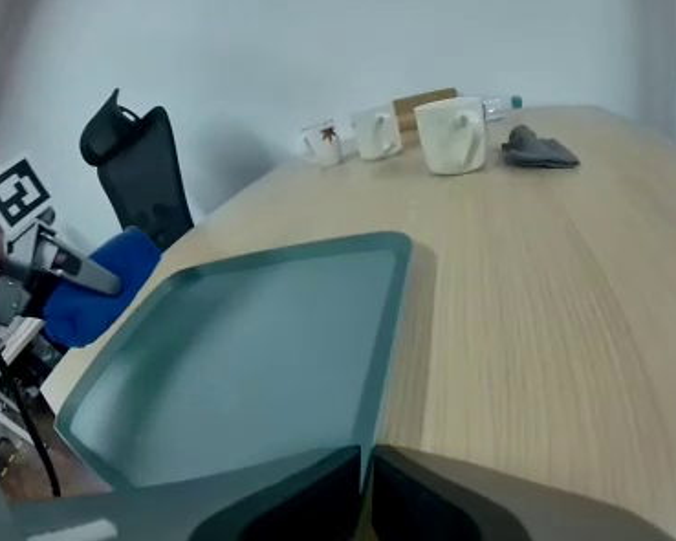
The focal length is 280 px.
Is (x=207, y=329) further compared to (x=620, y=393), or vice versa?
(x=207, y=329)

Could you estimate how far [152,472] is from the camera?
5.11 inches

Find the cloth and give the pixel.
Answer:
[103,303]

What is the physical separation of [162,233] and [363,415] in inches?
29.73

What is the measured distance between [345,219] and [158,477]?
0.29 meters

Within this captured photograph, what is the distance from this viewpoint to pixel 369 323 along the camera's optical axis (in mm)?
170

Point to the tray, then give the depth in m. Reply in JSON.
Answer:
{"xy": [248, 354], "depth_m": 0.175}

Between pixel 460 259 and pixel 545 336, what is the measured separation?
0.09 meters

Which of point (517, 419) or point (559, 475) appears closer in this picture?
point (559, 475)

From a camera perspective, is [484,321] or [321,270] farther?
[321,270]

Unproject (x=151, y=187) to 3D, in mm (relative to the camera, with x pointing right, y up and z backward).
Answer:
(-576, 265, -787)

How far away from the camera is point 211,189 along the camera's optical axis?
1.18 meters

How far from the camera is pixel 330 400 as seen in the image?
13.3 cm

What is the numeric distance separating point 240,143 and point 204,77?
11.24 inches

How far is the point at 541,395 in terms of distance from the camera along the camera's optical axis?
9.4 centimetres

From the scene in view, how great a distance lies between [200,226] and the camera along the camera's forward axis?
607 mm

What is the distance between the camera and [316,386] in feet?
0.46

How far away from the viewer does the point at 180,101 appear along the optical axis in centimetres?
97.9

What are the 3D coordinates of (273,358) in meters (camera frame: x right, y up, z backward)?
(-0.040, -0.053, -0.164)
